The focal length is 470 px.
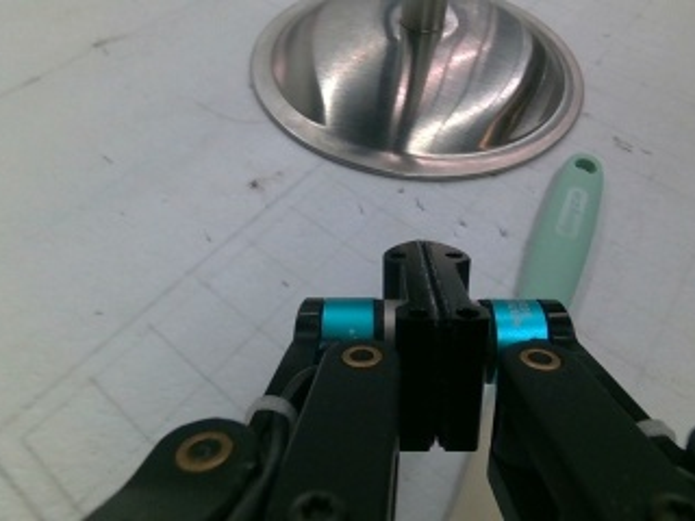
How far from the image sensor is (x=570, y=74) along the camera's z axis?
0.208 metres

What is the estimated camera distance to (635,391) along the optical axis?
0.127 metres

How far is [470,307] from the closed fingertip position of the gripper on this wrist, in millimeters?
34

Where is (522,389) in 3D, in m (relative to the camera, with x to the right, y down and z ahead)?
(0.024, 0.018, 0.063)

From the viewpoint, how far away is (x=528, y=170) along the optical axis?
6.95 inches

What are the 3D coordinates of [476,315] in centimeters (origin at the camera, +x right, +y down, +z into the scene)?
(2.2, 0.9, 7.8)

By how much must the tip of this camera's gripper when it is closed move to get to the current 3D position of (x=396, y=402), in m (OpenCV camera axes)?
(-0.010, 0.011, -0.051)

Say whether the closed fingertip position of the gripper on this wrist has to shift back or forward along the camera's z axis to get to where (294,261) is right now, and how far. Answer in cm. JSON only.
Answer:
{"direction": "forward", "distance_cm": 4.0}

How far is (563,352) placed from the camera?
7.0cm

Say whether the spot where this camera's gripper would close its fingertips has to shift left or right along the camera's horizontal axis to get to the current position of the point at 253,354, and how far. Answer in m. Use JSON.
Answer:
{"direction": "left", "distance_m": 0.043}

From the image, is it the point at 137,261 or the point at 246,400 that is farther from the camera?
the point at 137,261

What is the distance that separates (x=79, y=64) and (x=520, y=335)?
224 mm

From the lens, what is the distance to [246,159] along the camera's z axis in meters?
0.180

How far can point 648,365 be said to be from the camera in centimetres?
13.1

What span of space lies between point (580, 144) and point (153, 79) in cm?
18.2

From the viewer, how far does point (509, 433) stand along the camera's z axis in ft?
0.222

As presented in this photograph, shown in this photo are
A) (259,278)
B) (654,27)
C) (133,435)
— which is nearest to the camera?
(133,435)

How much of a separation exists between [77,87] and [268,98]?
0.269 ft

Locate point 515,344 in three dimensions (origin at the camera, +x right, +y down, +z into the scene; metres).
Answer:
(0.027, 0.013, 0.073)

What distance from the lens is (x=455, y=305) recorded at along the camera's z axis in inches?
3.16

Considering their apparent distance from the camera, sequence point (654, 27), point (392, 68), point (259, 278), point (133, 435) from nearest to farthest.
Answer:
point (133, 435)
point (259, 278)
point (392, 68)
point (654, 27)

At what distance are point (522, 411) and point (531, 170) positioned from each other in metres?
0.135

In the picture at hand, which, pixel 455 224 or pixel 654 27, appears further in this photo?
pixel 654 27

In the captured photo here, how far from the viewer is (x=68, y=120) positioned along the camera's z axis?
19.3 cm

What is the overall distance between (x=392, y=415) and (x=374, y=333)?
0.084ft

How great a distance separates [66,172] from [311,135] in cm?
9.0
